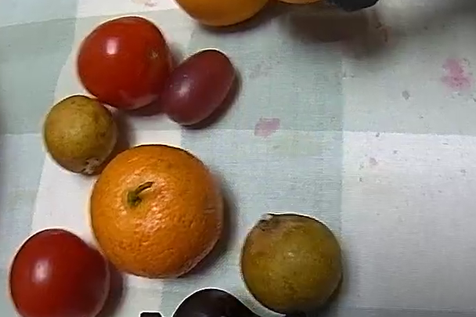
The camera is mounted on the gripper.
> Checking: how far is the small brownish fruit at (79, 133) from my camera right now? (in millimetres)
Roughly 148 mm.
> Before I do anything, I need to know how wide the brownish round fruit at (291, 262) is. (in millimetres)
About 27 mm across.
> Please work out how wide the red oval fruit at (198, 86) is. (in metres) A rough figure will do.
Just about 0.02 m.
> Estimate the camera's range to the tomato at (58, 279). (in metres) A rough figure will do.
0.13 m.
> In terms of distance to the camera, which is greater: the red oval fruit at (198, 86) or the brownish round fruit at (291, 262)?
The red oval fruit is more distant.
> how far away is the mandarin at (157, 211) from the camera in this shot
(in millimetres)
Roughly 126 mm.
